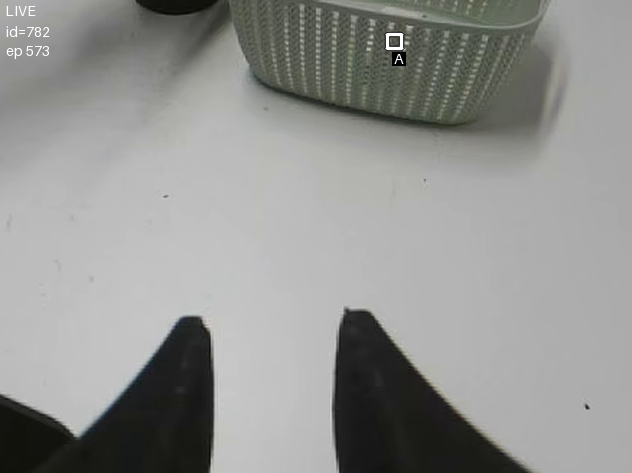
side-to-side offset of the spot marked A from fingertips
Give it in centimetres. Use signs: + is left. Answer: -7.6
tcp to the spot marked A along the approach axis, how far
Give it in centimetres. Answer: 32.6
